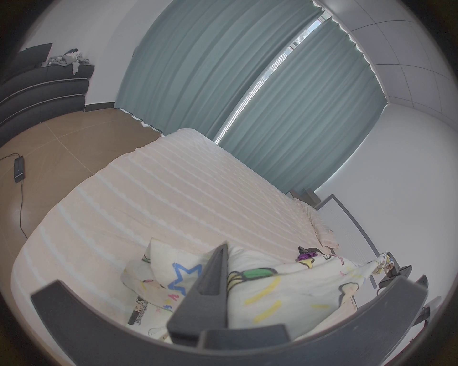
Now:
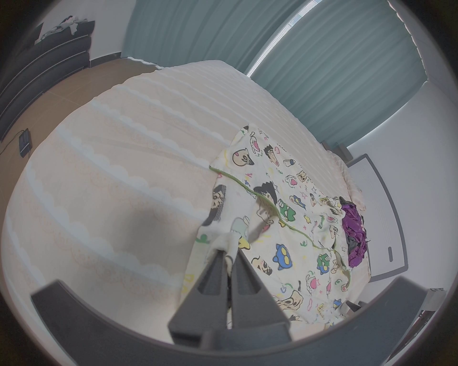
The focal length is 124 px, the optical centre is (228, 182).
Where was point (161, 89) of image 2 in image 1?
[128, 182]
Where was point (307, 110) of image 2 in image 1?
[272, 165]
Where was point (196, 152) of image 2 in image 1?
[145, 237]
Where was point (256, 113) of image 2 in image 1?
[207, 189]
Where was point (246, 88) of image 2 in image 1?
[206, 161]
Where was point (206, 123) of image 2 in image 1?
[156, 212]
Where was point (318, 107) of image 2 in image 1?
[282, 161]
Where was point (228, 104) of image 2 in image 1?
[181, 187]
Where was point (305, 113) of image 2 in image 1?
[271, 168]
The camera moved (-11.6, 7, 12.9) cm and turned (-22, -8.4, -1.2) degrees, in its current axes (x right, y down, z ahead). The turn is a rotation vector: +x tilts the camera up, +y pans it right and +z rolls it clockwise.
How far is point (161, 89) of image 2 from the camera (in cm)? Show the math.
Same point in image 1: (128, 182)
Lens distortion: too large to triangulate
Depth ~ 21.7 cm
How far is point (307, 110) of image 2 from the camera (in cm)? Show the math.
Same point in image 1: (272, 165)
Lens distortion: too large to triangulate
Depth ~ 120.7 cm
